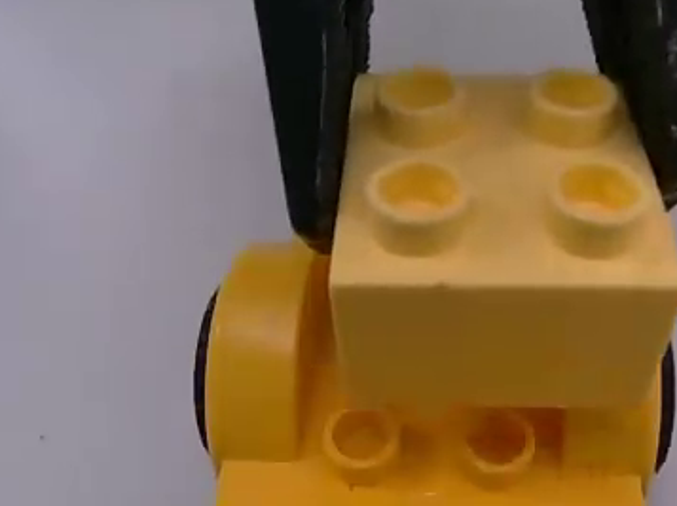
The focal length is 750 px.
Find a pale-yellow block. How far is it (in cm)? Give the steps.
Pixel: (509, 266)
Edge pixels: (336, 237), (674, 237)
Apparent span = 674 - 336 = 338 px
True span ≈ 3.3 cm
Distance from the camera = focal length · true span / apparent span = 750 · 3.3 / 338 = 7.3 cm
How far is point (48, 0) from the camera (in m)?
0.219
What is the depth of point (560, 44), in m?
0.193
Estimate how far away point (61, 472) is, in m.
0.113
